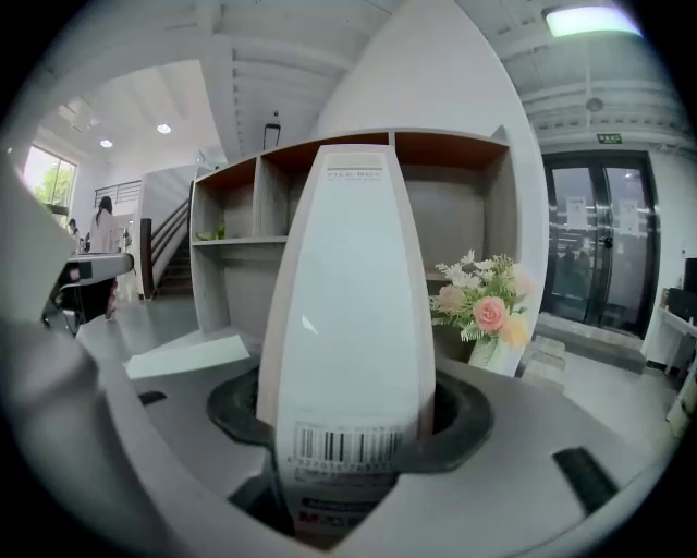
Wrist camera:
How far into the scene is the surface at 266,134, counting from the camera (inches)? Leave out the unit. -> 62.7
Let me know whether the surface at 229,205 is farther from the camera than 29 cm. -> yep
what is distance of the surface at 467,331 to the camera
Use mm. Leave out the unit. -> 168
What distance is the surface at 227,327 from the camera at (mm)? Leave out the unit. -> 563
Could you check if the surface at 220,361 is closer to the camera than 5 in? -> nope
